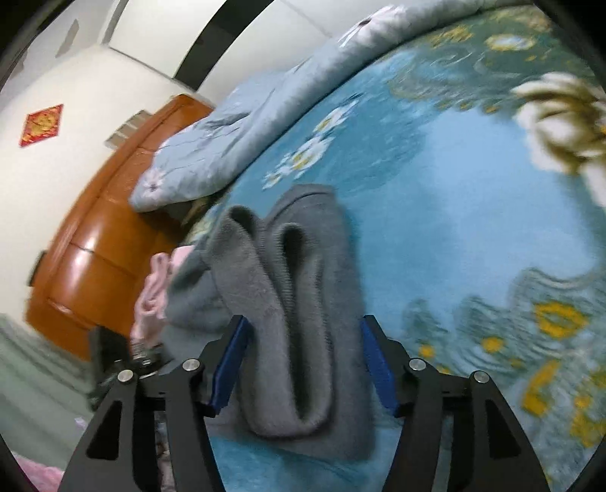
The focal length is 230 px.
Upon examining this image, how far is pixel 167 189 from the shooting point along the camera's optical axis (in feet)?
2.378

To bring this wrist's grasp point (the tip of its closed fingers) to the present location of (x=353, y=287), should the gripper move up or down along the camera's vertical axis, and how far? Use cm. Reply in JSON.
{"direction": "up", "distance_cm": 2.0}

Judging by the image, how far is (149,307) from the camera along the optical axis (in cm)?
42.0

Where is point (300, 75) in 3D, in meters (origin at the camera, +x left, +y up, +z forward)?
(0.005, 0.502, 0.482)

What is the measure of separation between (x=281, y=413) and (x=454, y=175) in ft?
0.546

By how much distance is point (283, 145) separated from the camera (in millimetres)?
463

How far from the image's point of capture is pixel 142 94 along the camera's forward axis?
111.6cm

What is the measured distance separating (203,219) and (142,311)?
46.9cm

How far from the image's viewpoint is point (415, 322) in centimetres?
10.3

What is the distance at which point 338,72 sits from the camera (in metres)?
0.371

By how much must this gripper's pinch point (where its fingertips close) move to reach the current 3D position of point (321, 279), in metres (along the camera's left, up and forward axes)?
(-0.010, 0.025, 0.001)

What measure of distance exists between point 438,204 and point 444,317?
70 mm

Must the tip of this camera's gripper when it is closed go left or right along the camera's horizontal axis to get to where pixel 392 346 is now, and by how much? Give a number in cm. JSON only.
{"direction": "right", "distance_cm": 3.5}

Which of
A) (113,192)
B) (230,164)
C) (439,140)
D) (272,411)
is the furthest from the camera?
(113,192)

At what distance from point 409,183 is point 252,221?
0.371ft

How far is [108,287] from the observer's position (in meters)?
0.696

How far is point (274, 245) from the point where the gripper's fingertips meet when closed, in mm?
48

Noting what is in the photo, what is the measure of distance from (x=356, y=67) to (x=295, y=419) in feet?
1.841

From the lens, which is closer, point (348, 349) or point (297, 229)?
point (348, 349)

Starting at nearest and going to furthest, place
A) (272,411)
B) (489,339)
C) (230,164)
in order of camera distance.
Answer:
(489,339)
(272,411)
(230,164)

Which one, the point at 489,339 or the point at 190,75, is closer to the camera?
the point at 489,339

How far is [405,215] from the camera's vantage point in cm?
13.9

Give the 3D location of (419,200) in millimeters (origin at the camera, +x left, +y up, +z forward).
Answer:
(-76, 39, 135)

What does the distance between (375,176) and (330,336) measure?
0.139 metres

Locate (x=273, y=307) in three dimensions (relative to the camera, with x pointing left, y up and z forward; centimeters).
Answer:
(1.4, -2.3, 11.2)

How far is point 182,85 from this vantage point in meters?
1.380

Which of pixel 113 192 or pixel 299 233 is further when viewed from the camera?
pixel 113 192
